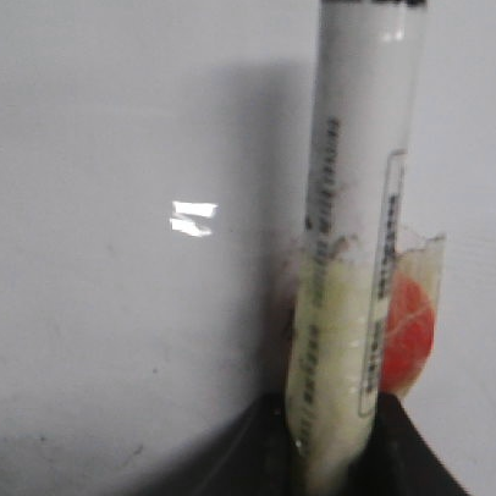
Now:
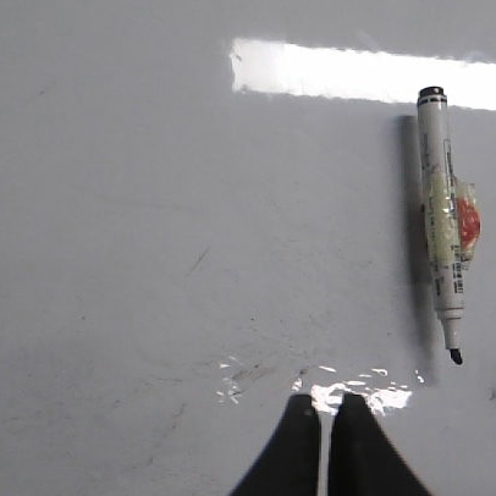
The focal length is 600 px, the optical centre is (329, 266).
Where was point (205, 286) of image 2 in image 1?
out of view
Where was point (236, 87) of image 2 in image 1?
out of view
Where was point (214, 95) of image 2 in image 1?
out of view
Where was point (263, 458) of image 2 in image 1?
on the gripper
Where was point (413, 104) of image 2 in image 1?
out of view
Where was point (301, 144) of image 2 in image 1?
out of view
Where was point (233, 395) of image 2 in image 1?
out of view
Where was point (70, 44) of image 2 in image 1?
out of view
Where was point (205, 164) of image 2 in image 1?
out of view
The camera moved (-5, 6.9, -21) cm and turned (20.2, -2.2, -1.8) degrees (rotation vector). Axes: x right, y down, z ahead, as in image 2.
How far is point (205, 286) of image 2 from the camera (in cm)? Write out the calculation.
Match in image 1: out of view, so can't triangulate
Depth by eye ≈ 27.1 cm
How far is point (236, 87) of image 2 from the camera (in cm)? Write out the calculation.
Match in image 1: out of view, so can't triangulate
Depth by eye ≈ 28.2 cm
